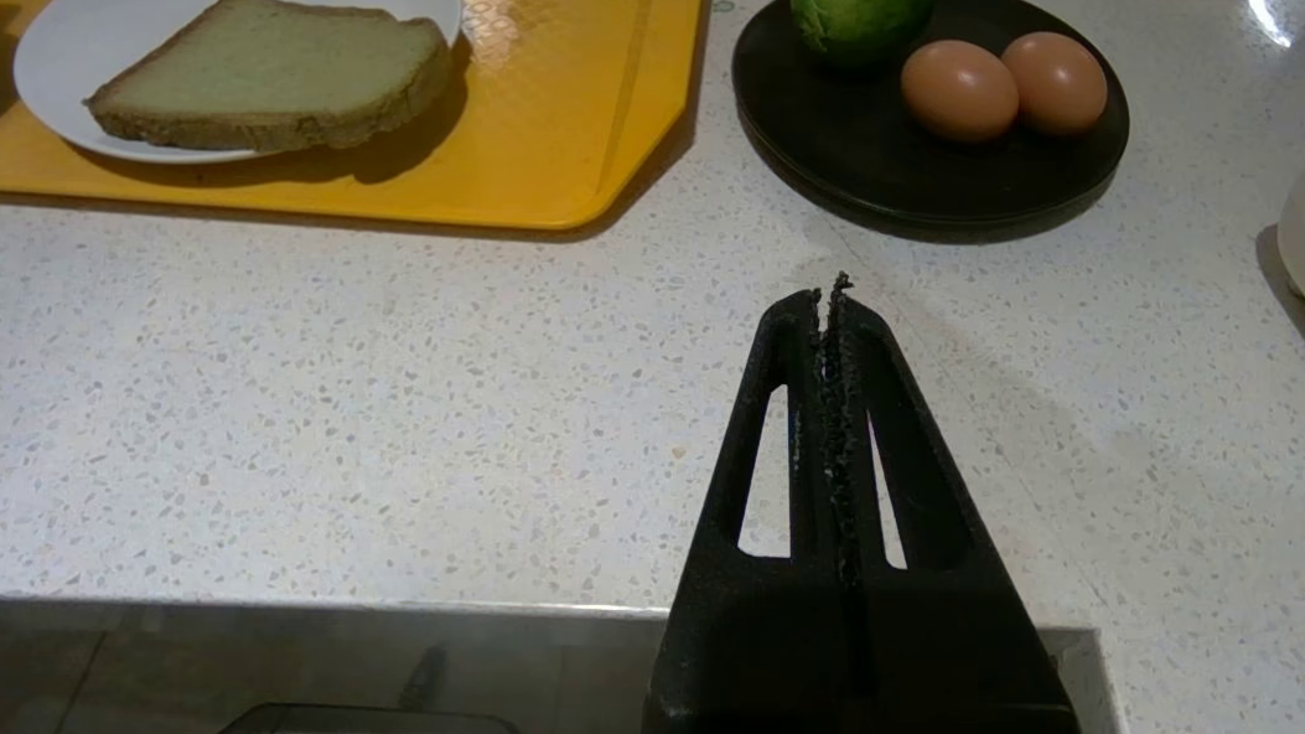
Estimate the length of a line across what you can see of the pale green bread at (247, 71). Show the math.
True size ≈ 14.2 cm
Endpoints: (134, 63), (446, 86)
Size in pixels = sqrt((446 - 134)^2 + (86 - 63)^2) = 313 px
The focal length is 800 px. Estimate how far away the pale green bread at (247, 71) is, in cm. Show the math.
Distance from the camera = focal length * true size / size in pixels = 800 * 14.2 / 313 = 36.3 cm
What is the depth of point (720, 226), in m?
0.365
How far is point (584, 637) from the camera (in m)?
0.270
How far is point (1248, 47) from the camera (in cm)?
47.9
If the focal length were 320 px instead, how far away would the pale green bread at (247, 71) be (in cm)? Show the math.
Distance from the camera = focal length * true size / size in pixels = 320 * 14.2 / 313 = 14.5 cm
